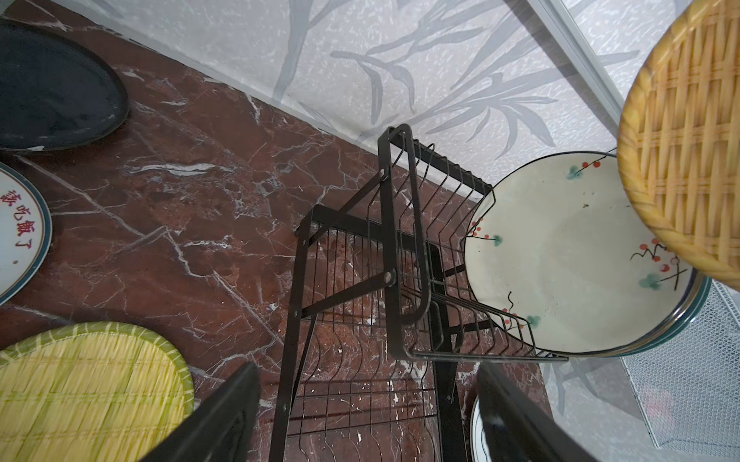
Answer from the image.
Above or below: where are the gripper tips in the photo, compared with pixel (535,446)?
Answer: above
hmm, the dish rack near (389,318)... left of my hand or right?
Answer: right
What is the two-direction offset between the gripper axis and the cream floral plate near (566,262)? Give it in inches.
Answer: right by 8.6 in, then down by 2.8 in
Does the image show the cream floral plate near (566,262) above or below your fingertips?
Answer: above
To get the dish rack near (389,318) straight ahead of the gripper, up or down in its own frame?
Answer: down
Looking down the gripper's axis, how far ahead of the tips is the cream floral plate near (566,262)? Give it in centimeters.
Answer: roughly 17.7 cm
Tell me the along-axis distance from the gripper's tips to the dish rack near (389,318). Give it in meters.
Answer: roughly 0.082 m
